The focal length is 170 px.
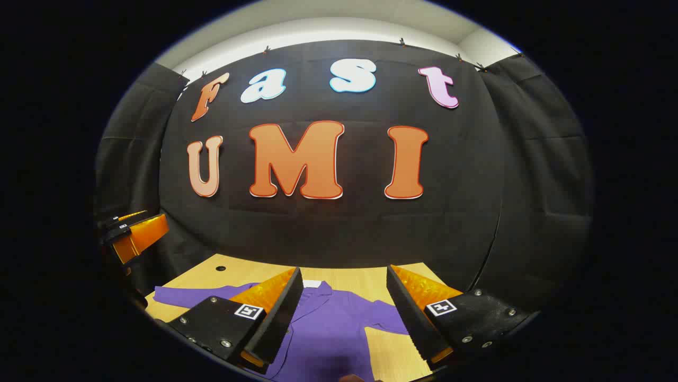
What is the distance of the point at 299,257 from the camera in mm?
713

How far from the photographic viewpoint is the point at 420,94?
0.52m

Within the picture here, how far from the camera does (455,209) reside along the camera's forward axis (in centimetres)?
63.6

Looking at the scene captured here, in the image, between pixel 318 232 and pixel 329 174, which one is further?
pixel 318 232

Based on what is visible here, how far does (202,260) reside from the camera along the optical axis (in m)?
0.71

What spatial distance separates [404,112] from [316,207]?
0.53 m

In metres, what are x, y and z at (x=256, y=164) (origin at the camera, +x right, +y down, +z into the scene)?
(-0.310, -0.133, 0.572)

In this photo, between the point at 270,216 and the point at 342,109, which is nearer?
the point at 342,109

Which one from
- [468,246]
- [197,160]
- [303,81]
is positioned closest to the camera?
[303,81]

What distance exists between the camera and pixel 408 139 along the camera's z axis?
1.802 ft

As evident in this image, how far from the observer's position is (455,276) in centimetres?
68.8

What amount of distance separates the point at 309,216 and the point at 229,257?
56.5 cm

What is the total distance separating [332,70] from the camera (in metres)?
0.49

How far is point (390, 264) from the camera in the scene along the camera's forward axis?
733mm

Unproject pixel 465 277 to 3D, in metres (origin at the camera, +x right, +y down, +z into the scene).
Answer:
(0.708, 0.519, 0.661)

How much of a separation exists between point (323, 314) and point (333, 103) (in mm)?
787

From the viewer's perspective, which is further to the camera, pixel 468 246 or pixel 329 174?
pixel 468 246

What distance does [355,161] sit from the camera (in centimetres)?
57.1

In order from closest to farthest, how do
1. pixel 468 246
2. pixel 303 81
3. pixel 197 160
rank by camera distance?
pixel 303 81
pixel 197 160
pixel 468 246

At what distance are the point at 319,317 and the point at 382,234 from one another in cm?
43.9

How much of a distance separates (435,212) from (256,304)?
73.0 cm

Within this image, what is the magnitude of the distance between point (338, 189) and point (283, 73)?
59.7cm

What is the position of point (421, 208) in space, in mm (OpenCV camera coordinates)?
(330, 54, 636)
